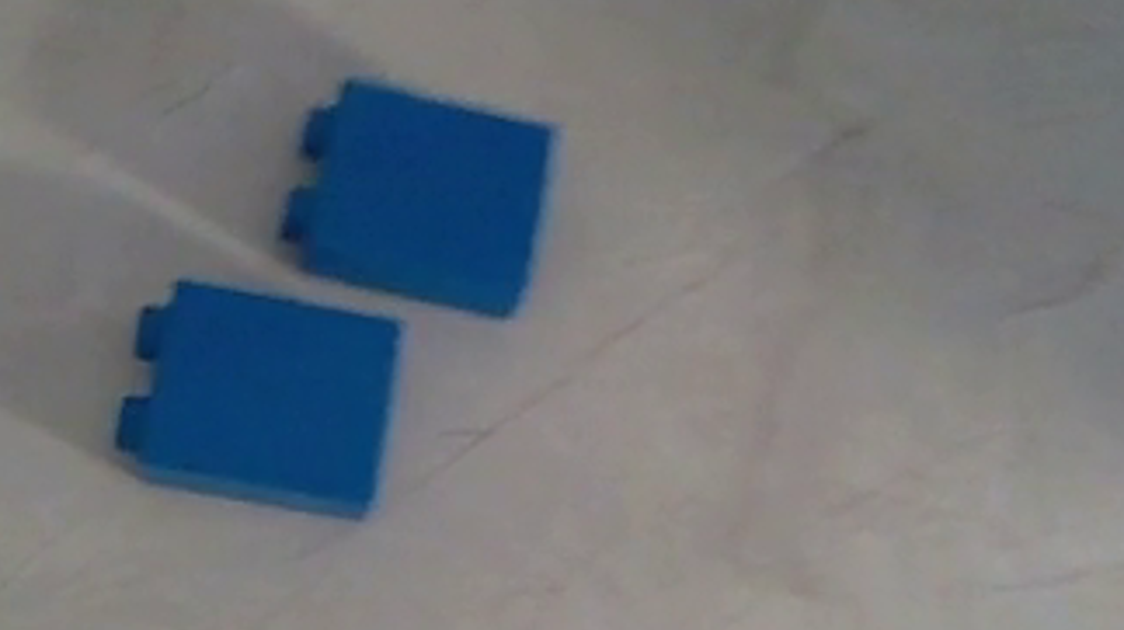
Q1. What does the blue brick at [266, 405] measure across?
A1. 0.038 m

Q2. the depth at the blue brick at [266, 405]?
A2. 0.219 m

